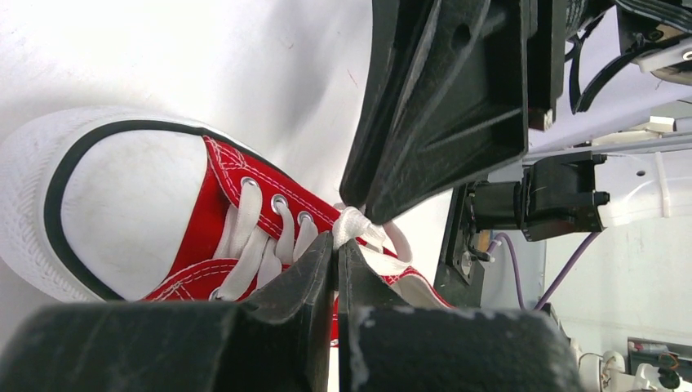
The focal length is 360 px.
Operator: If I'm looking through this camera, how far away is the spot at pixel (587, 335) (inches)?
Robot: About 83 inches
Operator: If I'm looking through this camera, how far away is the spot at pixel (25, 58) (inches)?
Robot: About 5 inches
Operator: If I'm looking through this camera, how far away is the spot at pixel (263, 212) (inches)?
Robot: About 6 inches
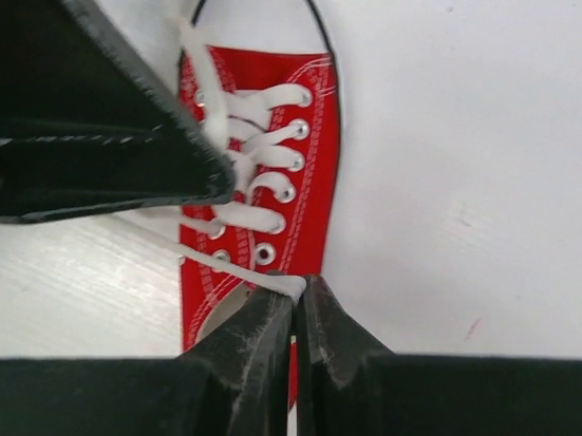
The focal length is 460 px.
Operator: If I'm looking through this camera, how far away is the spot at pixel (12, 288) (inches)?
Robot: About 10 inches
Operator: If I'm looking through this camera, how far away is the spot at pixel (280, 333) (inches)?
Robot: About 4 inches
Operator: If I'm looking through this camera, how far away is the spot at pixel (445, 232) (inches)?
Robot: About 11 inches
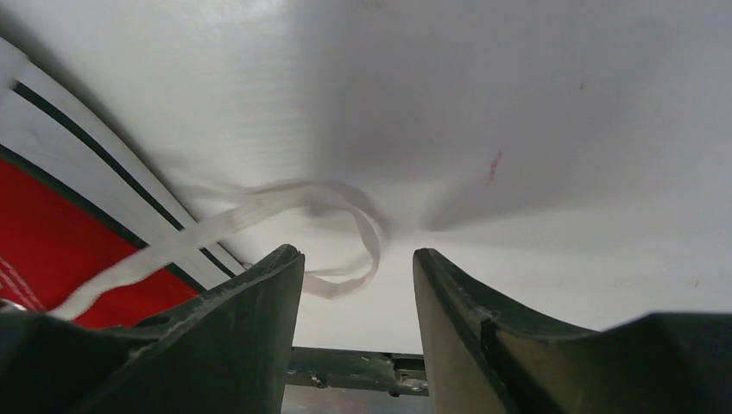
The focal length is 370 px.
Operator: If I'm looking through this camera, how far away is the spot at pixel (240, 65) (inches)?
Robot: About 4 inches
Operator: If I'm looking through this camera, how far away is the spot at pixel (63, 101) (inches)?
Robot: About 4 inches
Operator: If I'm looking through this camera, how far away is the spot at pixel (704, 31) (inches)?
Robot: About 3 inches
